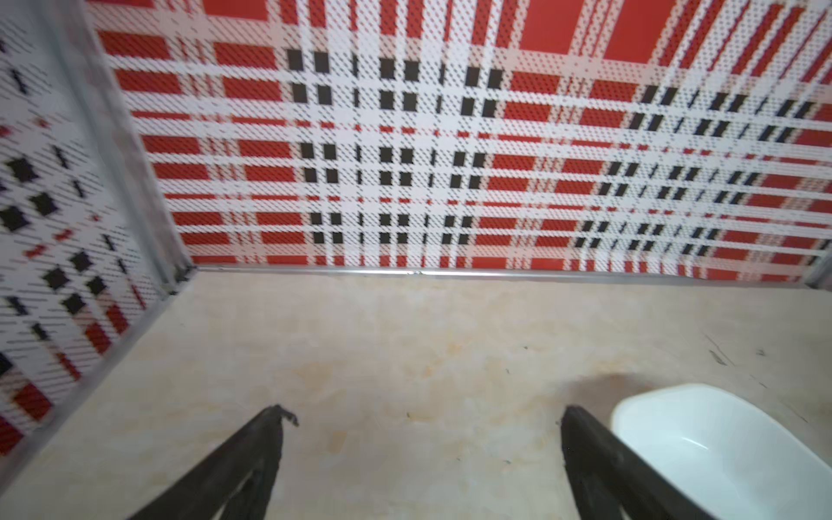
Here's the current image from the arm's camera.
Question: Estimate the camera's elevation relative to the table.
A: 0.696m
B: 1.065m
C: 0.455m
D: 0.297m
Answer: D

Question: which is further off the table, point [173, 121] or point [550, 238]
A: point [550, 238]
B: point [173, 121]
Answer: B

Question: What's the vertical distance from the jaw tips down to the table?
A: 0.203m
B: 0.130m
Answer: A

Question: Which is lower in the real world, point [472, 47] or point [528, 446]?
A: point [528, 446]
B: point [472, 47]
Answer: A

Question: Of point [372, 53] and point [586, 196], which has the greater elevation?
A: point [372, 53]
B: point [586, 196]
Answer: A

